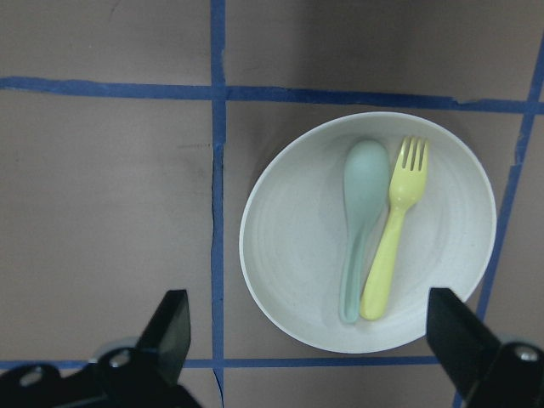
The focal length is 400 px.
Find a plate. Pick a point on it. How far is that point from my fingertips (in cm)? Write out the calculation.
Where the fingertips would meet: at (307, 299), depth ≈ 15.9 cm
Plate: at (293, 229), depth ≈ 32.4 cm
Ahead = object depth − fingertip depth = 32.4 − 15.9 = 16.5 cm
Right of the fingertips ≈ 0.0 cm
Down from the fingertips ≈ -1.6 cm
Total distance = √(ahead² + right² + down²) = √(16.5² + 0.0² + (-1.6)²) = 16.6 cm
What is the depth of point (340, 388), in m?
0.382
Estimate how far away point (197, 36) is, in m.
0.271
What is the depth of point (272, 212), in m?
0.315
